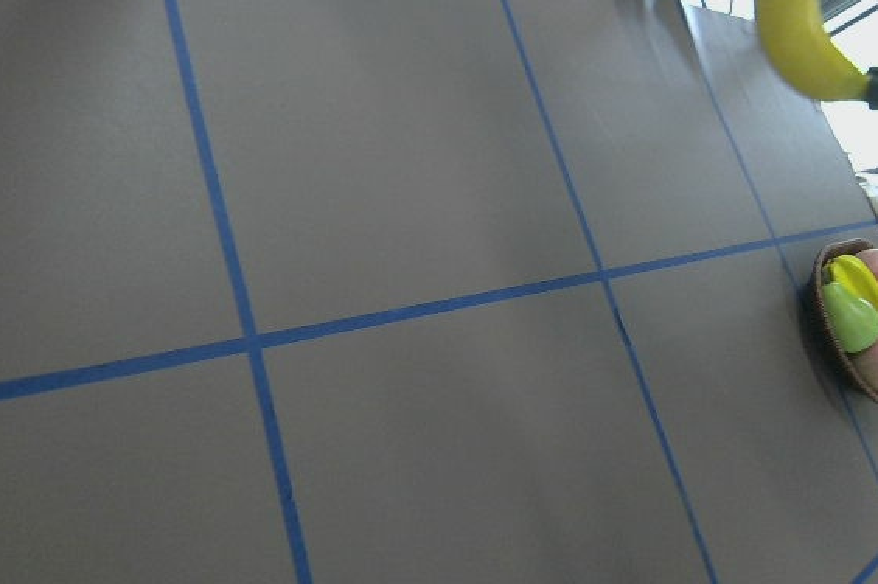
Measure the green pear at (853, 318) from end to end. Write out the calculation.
Actual span ≈ 9.1 cm
Edges: (835, 281), (868, 347)
Span in pixels = √((868 − 835)² + (347 − 281)²) = 74 px
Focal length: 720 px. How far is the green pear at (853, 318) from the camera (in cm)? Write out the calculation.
Distance = focal length × actual span / span in pixels = 720 × 9.1 / 74 = 88.5 cm
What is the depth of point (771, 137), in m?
1.14
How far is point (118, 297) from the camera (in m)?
0.45
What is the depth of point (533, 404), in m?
0.62
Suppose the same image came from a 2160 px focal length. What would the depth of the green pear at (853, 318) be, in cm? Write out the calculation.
Distance = focal length × actual span / span in pixels = 2160 × 9.1 / 74 = 265.6 cm
